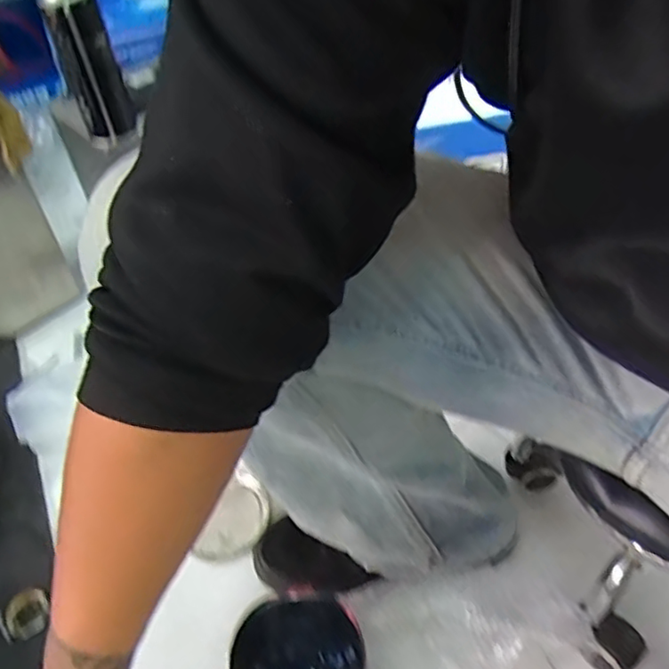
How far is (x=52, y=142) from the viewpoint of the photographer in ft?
4.338

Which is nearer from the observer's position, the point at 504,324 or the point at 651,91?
the point at 651,91

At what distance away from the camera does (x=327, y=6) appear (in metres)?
0.219

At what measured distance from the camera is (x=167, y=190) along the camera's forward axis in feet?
0.847

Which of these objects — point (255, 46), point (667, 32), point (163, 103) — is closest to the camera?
point (667, 32)

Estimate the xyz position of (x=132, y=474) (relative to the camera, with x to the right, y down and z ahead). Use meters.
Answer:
(-0.102, 0.071, 0.307)

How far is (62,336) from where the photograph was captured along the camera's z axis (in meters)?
0.950

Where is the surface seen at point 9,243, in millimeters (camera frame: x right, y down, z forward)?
(-476, -133, 899)

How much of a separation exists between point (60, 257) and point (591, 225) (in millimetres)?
973

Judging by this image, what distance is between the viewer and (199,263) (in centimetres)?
25.9

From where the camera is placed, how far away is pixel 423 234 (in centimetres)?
38.5

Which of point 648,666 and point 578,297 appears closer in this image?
point 578,297

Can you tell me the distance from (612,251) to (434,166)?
0.428 feet

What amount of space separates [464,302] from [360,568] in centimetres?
36.0

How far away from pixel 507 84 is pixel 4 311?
0.946 m

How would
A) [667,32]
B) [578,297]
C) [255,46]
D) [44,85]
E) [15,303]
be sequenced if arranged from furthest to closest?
[44,85], [15,303], [578,297], [255,46], [667,32]

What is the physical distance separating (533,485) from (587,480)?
0.541 ft

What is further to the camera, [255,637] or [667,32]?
[255,637]

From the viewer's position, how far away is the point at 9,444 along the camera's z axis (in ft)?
2.768

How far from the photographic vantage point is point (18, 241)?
3.013 ft

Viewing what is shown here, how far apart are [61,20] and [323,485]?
538 mm

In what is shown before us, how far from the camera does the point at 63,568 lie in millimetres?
336

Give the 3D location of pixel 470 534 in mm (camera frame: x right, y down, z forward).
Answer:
(129, 191, 592)
